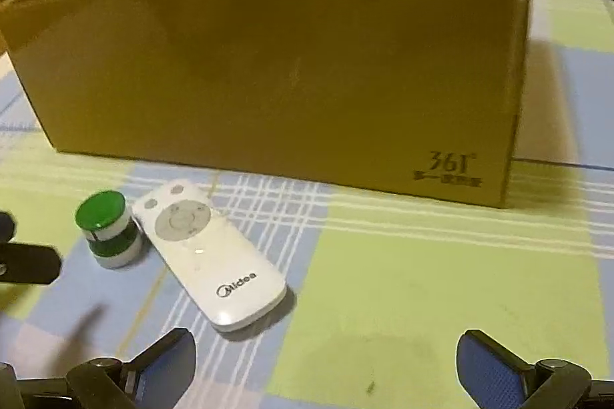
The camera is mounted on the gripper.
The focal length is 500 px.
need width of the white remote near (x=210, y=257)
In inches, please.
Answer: I'd estimate 1.6 in.
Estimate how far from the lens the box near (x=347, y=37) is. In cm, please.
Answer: Maybe 21.6 cm.
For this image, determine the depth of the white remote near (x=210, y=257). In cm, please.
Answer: It's roughly 24.1 cm from the lens.
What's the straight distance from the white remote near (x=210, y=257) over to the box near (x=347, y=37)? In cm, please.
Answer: Estimated: 12.3 cm.
